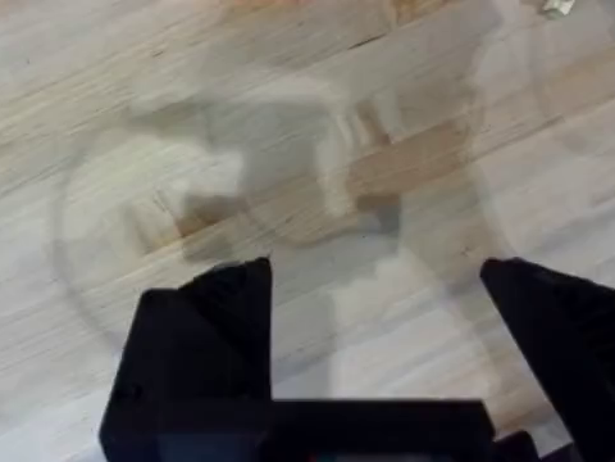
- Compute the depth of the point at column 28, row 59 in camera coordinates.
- 14.0 inches
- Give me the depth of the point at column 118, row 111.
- 14.7 inches
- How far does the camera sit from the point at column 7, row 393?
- 15.0 inches
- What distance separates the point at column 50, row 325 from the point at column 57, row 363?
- 1.4 inches
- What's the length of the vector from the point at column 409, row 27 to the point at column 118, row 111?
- 10.2 inches
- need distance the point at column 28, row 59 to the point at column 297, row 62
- 8.6 inches
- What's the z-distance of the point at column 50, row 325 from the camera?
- 15.1 inches
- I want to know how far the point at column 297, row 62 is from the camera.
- 15.8 inches
